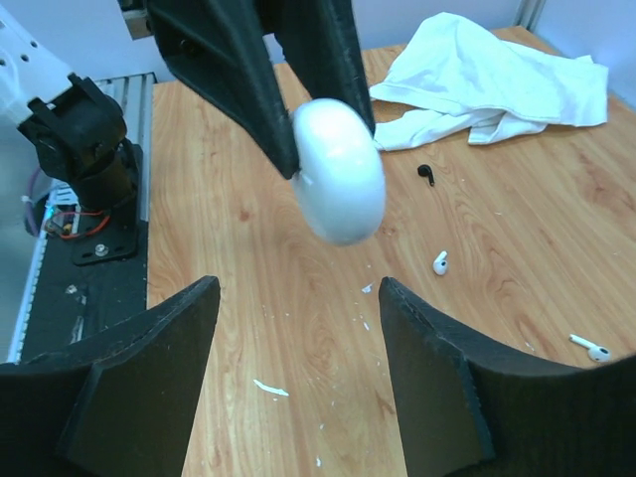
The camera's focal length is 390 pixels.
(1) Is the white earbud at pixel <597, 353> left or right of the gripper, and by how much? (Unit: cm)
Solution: Right 25.9 cm.
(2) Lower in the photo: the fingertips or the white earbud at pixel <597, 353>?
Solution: The white earbud at pixel <597, 353>.
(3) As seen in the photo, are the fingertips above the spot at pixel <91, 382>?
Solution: Yes.
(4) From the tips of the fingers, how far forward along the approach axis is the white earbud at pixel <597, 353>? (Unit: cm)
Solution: 6.0 cm.
